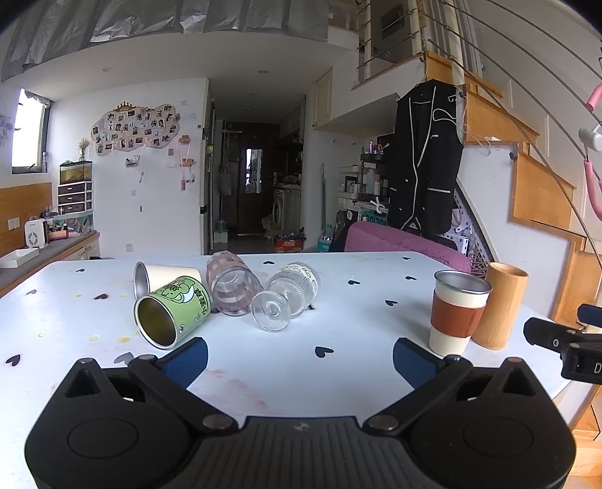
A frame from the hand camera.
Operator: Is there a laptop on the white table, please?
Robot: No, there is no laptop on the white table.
Operator: Pick the farther one: the green printed tin cup seen at (x=171, y=310) or point (x=519, y=235).
Robot: point (x=519, y=235)
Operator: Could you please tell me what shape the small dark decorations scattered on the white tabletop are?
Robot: Heart-shaped
Operator: Can you tell if point (x=312, y=85) is closer to the camera than point (x=270, y=163)?
Robot: yep
Operator: how far away is point (x=364, y=120) from the camera in this shot
Use metres. Just the number.
Robot: 1.80
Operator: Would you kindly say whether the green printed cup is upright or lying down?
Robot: The green printed cup is lying on its side.
